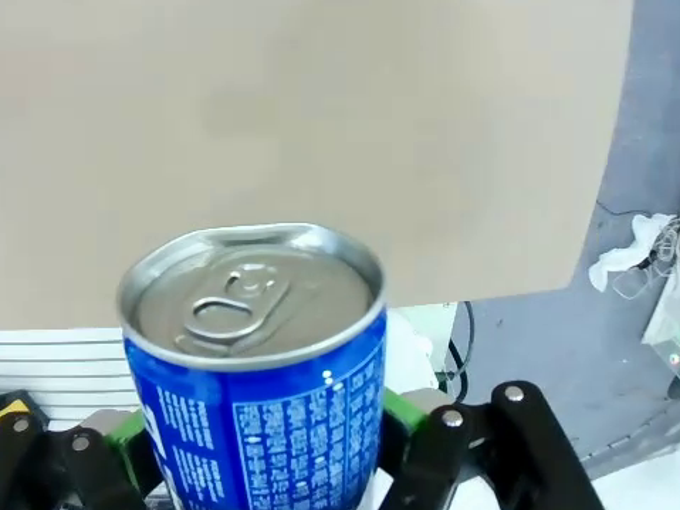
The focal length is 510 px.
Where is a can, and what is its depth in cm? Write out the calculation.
Pixel: (254, 324)
Endpoints: (135, 384), (382, 366)
Span in pixels = √((382 − 135)² + (384 − 366)²) = 248 px
True span ≈ 4.5 cm
Depth = focal length × true span / span in pixels = 510 × 4.5 / 248 = 9.3 cm
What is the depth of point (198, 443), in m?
0.083
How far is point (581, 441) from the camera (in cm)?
234.1
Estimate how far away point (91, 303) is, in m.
0.415
